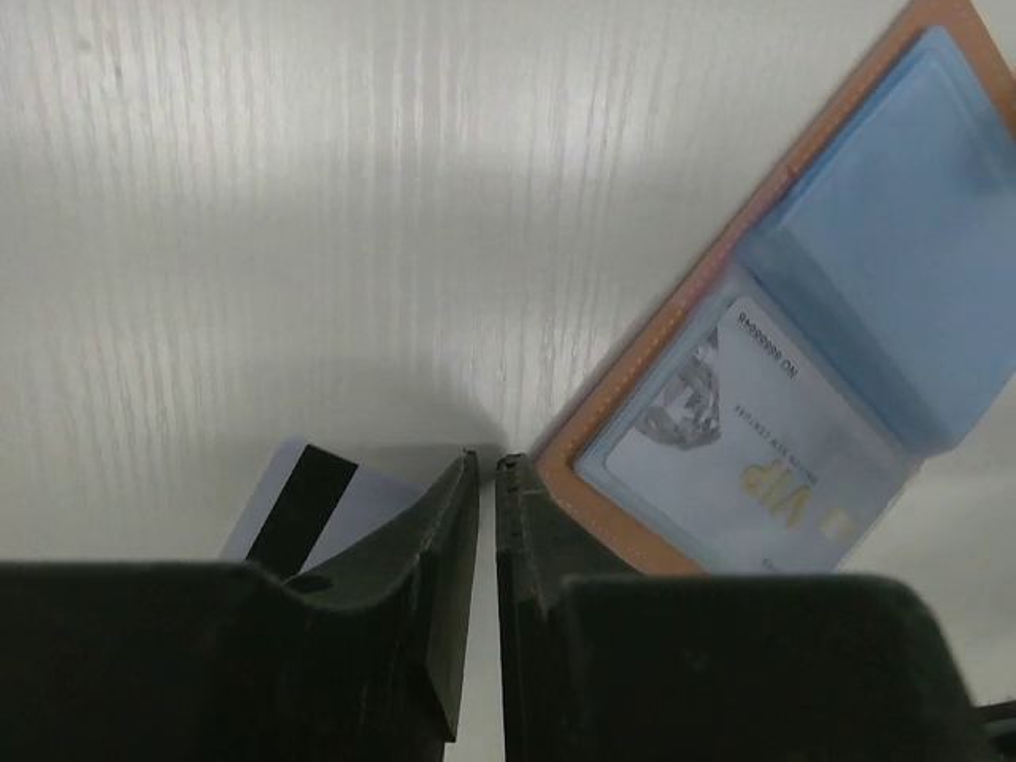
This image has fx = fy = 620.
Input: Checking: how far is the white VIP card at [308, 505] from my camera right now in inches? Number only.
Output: 5.6
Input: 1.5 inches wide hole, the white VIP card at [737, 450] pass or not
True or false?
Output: False.
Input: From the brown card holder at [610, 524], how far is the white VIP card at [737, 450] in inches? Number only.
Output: 1.5
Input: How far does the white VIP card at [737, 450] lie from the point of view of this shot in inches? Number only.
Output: 6.3
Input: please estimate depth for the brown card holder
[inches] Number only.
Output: 6.3
